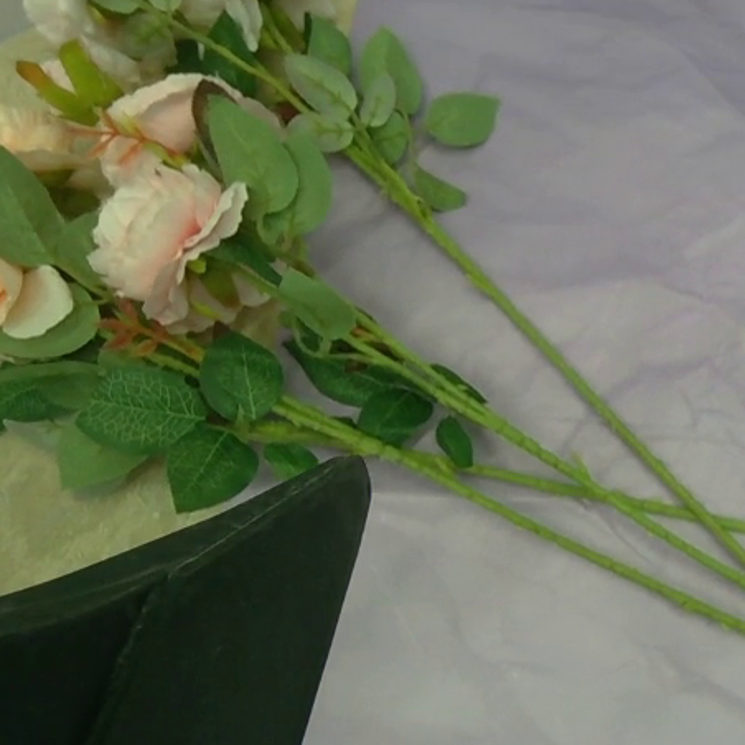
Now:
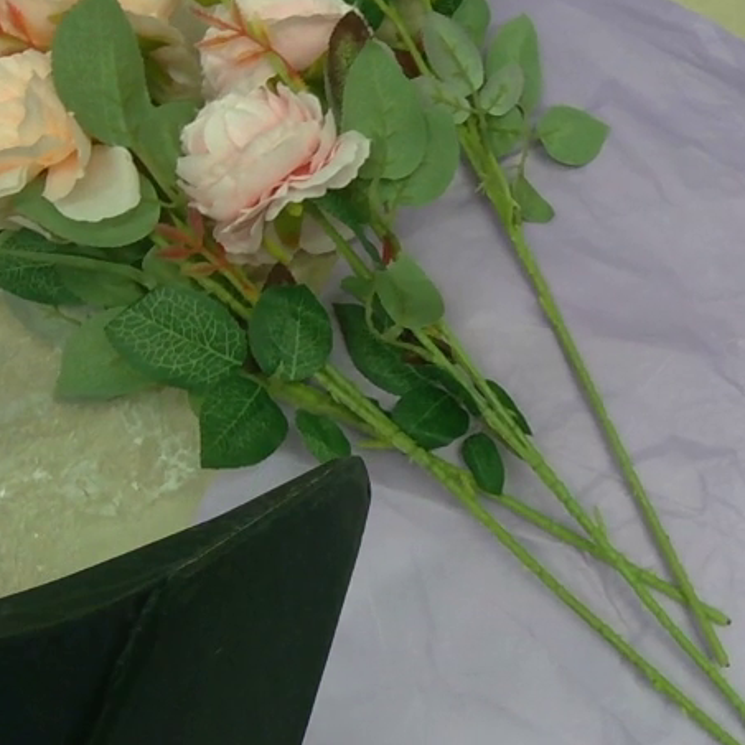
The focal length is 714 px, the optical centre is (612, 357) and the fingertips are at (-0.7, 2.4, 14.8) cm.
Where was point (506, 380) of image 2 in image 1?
[462, 361]
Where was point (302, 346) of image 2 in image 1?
[254, 387]
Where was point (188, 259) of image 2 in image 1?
[132, 342]
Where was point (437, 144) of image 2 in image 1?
[306, 167]
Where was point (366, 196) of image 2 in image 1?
[258, 234]
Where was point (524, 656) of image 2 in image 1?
[549, 613]
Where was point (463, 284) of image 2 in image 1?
[400, 287]
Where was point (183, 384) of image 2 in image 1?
[158, 450]
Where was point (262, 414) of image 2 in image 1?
[230, 455]
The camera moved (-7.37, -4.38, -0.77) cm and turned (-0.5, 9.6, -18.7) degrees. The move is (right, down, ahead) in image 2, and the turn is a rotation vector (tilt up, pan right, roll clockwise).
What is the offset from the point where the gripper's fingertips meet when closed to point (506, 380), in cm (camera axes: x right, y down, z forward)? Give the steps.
Same point in image 1: (462, 361)
Lens distortion: small
With the camera's turn undone = (462, 361) rotated by (0.5, -9.6, 18.7) degrees = (342, 284)
Disparity in x = 342 - 506 = -164 px
Pixels from centre = 342 - 612 = -270 px
Depth = (focal length · move right - pixels from centre · move ahead) / disparity = (714 · (-7.37) - (-270) · (-0.77)) / (-164) = (-5262.18 - 207.9) / (-164) = -5470.08 / (-164) = 33.4 cm
Right of the camera = (x - centre x) · depth / focal length = (506 - 612) · 33.4 / 714 = -5.0 cm
Down from the camera = (y - centre y) · depth / focal length = (380 - 357) · 33.4 / 714 = 1.1 cm
Offset = (right, down, depth) - fingertips = (-5.0, 1.1, 33.4) - (-0.7, 2.4, 14.8) = (-4.3, -1.3, 18.6) cm
Would closing now pinch that exact spot? no
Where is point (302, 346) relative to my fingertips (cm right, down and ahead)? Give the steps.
Same point in image 1: (254, 387)
Lens distortion: small
With the camera's turn undone = (254, 387) rotated by (0.5, -9.6, 18.7) degrees = (103, 234)
Disparity in x = 103 - 302 = -199 px
Pixels from centre = 103 - 612 = -509 px
Depth = (focal length · move right - pixels from centre · move ahead) / disparity = (714 · (-7.37) - (-509) · (-0.77)) / (-199) = (-5262.18 - 391.93) / (-199) = -5654.11 / (-199) = 28.4 cm
Right of the camera = (x - centre x) · depth / focal length = (302 - 612) · 28.4 / 714 = -12.3 cm
Down from the camera = (y - centre y) · depth / focal length = (346 - 357) · 28.4 / 714 = -0.4 cm
Offset = (right, down, depth) - fingertips = (-12.3, -0.4, 28.4) - (-0.7, 2.4, 14.8) = (-11.6, -2.8, 13.6) cm
Would closing now pinch that exact spot? no
